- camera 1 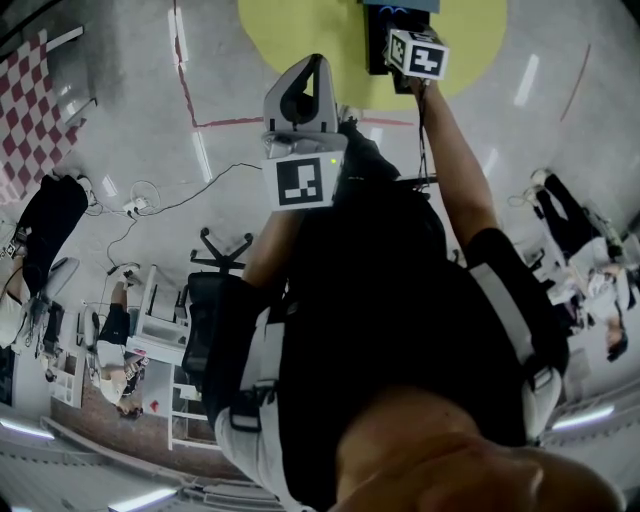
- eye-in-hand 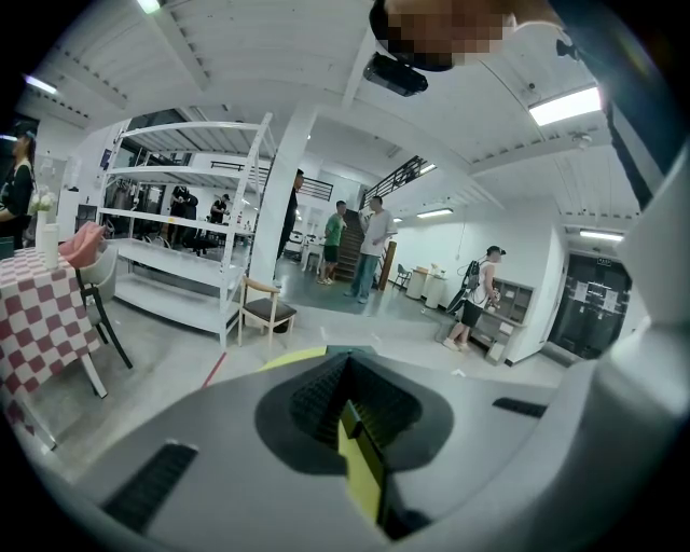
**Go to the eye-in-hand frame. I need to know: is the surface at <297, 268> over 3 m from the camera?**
Yes.

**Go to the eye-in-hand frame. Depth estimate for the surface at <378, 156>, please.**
About 4.98 m.

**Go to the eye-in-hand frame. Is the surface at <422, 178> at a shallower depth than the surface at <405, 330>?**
No.

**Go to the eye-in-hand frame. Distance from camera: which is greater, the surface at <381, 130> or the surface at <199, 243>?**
The surface at <199, 243>.

